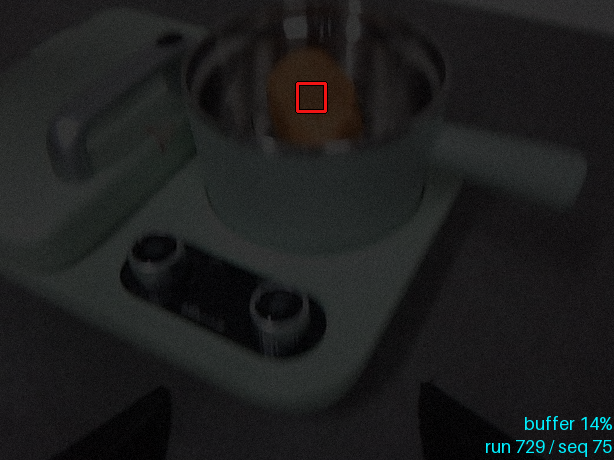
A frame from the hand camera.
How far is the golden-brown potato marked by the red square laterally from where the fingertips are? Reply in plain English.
1.1 centimetres right.

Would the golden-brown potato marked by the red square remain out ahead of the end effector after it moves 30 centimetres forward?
no

